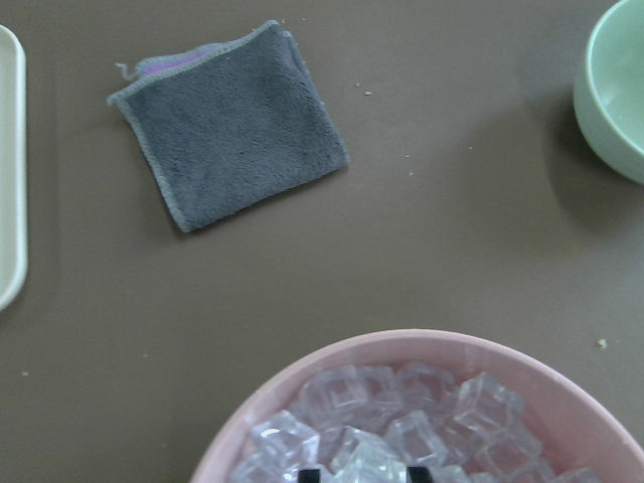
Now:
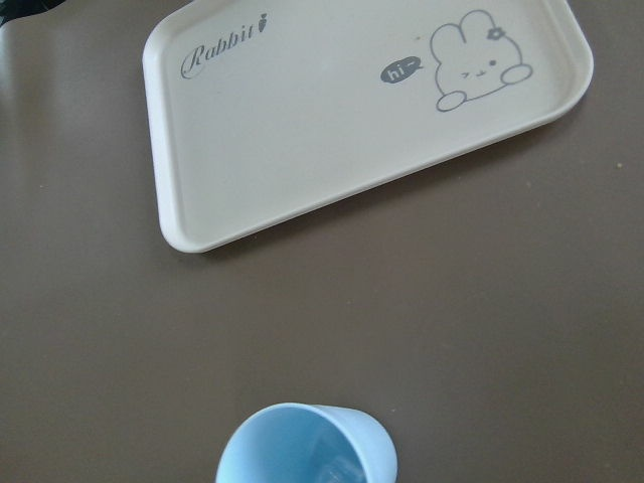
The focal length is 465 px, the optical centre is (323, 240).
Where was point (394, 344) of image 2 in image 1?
out of view
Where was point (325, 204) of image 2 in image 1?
out of view
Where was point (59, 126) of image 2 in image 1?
out of view
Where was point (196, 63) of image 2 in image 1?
out of view
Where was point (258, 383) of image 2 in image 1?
out of view
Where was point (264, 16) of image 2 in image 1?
out of view
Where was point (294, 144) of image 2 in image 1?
out of view
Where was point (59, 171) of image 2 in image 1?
out of view
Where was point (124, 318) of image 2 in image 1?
out of view
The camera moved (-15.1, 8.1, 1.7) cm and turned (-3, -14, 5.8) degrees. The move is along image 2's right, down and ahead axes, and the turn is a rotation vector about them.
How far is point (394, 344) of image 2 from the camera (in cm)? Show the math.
Match in image 1: out of view, so can't triangulate
Depth by eye ≈ 29.5 cm
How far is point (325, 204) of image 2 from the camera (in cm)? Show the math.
Match in image 1: out of view, so can't triangulate
Depth by eye ≈ 32.6 cm
